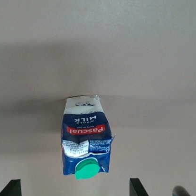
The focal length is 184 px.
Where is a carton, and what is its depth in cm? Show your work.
Pixel: (86, 137)
Opposite edges: (61, 137), (114, 137)
Span in pixels = 114 - 61 = 53 px
Actual span ~ 7.1 cm
Distance from the camera = focal length * actual span / span in pixels = 184 * 7.1 / 53 = 24.6 cm
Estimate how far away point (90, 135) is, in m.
0.25
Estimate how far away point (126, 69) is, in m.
0.40
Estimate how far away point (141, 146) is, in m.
0.48
